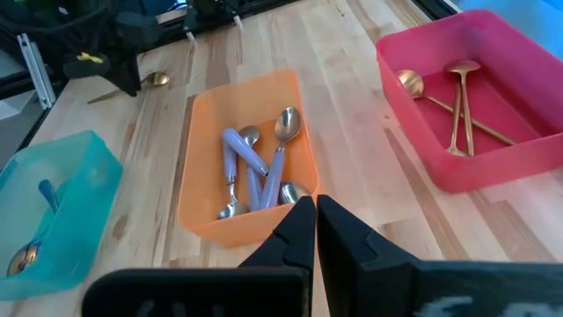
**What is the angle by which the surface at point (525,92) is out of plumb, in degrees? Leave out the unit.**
3

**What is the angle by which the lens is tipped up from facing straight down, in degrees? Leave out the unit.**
41

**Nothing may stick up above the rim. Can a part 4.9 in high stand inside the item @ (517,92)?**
no

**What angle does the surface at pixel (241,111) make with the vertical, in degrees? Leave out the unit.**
8

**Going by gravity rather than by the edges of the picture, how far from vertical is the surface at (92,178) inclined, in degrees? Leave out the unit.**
9

